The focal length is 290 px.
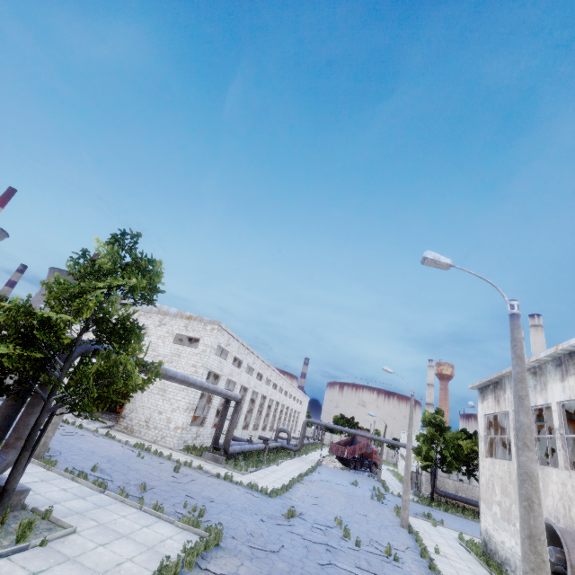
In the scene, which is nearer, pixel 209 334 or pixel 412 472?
pixel 209 334

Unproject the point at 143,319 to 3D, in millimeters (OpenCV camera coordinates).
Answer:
(-15360, 3397, 30625)

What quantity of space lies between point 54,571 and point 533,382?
771 inches

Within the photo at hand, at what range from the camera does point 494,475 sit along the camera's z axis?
17.1 metres

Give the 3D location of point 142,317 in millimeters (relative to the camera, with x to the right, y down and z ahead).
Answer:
(-15519, 3219, 30750)

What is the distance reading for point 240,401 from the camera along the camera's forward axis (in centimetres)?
2448

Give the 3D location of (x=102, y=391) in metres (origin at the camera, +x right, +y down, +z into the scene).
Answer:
(-5.95, 3.34, 9.26)

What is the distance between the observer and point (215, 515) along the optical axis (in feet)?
41.8

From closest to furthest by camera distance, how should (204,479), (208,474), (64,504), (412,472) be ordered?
(64,504)
(204,479)
(208,474)
(412,472)

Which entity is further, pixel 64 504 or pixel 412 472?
pixel 412 472

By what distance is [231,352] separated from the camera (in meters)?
31.8

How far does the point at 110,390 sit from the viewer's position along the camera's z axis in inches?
337

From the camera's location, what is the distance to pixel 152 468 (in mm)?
17078

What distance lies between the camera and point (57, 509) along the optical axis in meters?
9.61

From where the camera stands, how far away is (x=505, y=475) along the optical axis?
52.2 ft

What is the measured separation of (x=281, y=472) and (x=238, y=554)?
18.9 m

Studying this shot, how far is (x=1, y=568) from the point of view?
6496 mm

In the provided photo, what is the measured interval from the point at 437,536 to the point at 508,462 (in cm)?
803

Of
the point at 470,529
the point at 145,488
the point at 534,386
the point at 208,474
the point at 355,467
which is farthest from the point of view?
the point at 355,467

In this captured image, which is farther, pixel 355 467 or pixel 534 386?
pixel 355 467

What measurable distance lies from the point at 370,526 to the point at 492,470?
8.14 metres

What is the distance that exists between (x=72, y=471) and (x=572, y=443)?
2490 cm

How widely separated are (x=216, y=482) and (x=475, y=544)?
678 inches
